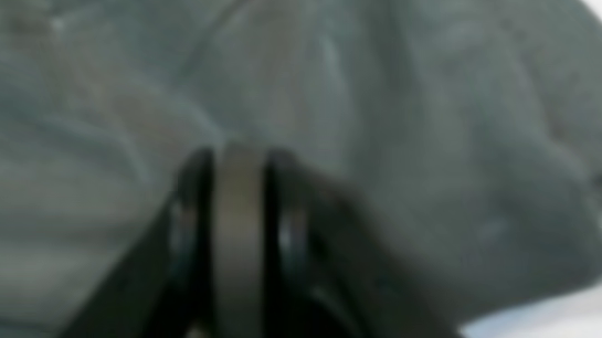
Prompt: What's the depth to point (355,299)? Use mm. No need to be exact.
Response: 77 millimetres

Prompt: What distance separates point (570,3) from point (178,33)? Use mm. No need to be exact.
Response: 96 millimetres

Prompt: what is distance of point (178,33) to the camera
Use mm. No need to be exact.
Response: 147 millimetres

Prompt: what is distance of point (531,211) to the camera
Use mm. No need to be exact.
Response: 138 millimetres

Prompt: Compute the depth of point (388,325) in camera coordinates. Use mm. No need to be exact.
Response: 72 millimetres

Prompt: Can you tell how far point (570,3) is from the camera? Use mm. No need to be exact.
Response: 158 millimetres

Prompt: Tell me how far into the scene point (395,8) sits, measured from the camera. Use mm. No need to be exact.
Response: 149 millimetres

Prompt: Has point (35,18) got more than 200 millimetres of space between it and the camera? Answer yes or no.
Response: No

